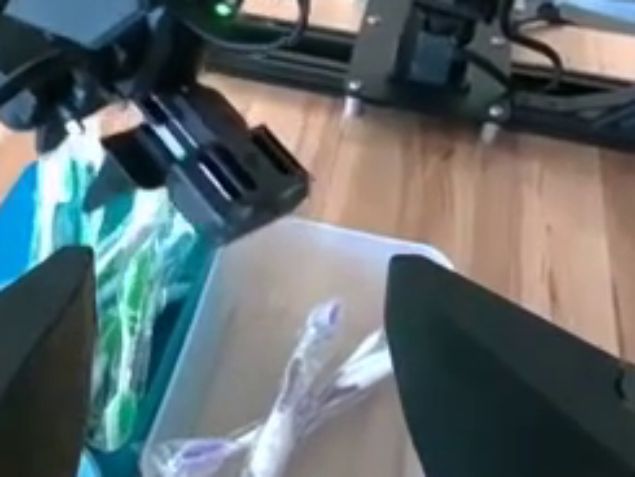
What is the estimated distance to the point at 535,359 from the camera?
81mm

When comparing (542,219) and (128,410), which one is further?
(542,219)

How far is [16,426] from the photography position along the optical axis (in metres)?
0.067

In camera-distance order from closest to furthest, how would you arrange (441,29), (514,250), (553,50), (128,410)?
(128,410)
(514,250)
(441,29)
(553,50)

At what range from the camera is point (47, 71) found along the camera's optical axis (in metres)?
0.264

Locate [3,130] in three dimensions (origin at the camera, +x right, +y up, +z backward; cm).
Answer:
(-24.2, 8.2, -61.5)

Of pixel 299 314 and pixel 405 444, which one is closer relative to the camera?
pixel 405 444

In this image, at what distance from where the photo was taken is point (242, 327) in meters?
0.500

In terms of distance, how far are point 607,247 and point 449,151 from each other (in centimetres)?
13.1

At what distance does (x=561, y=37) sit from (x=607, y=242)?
0.255 metres

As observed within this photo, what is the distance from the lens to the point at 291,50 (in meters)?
0.735

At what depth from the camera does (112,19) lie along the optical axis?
0.715 ft

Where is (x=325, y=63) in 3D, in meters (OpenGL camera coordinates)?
(0.005, 0.149, -0.715)

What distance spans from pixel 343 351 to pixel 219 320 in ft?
0.234

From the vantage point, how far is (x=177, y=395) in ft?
1.370

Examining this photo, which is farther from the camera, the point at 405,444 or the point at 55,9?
the point at 405,444

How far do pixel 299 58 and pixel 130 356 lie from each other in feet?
1.194

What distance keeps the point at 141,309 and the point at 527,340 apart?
1.263 ft

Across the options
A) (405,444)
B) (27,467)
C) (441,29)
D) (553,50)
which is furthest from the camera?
(553,50)

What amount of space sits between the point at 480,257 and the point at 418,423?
49.6cm

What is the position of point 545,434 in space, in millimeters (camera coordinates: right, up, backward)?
(18, -16, -76)

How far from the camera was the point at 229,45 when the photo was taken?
711mm

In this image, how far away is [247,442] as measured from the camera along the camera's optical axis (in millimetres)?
391
